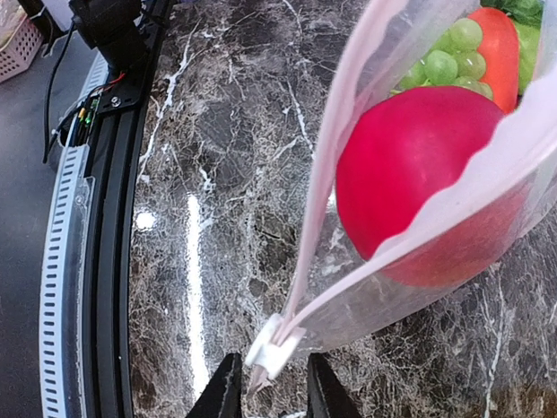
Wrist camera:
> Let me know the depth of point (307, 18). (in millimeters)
Approximately 400 mm.
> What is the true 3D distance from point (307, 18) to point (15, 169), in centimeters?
About 49.9 cm.
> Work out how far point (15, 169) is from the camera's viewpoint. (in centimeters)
Close to 34.5 cm.
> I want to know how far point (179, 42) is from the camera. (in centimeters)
Roughly 40.3 cm from the viewpoint.
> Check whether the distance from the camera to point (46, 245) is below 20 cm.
no
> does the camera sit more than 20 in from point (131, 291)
no
